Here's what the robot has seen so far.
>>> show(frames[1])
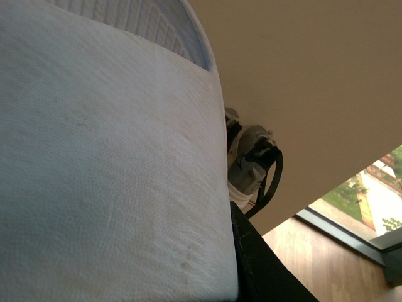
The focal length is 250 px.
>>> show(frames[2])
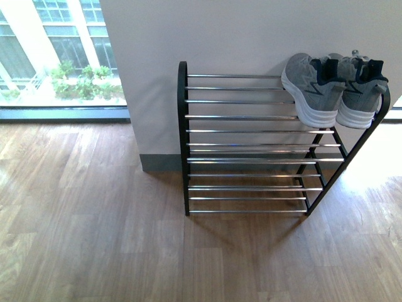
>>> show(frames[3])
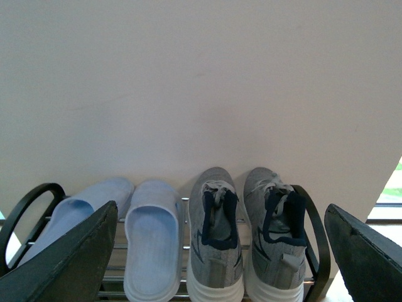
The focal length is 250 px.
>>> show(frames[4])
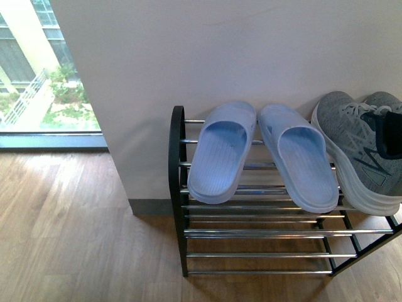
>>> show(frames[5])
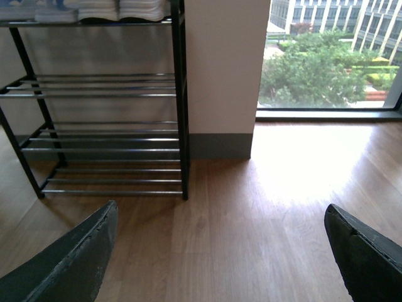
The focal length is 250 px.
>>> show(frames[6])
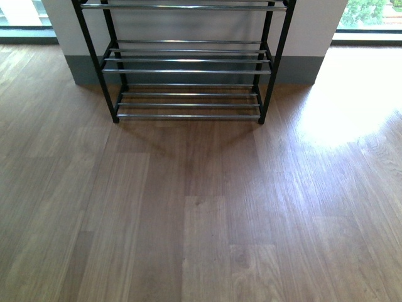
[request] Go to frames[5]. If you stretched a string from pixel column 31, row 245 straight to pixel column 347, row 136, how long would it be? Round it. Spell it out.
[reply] Fifty-four inches.
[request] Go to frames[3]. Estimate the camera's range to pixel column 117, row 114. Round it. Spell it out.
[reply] Eighteen inches.
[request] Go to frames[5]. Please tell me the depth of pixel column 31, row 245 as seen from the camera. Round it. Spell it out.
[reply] Twenty-seven inches.
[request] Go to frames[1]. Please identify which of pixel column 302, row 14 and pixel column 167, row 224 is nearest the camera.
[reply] Pixel column 167, row 224.
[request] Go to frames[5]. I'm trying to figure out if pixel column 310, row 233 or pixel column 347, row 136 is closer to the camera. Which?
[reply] Pixel column 310, row 233.
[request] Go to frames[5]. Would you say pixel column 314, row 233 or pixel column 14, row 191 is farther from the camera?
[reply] Pixel column 14, row 191.
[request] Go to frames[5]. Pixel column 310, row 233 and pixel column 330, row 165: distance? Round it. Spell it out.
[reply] Sixteen inches.
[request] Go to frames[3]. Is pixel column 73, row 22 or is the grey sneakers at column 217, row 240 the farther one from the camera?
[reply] Pixel column 73, row 22.
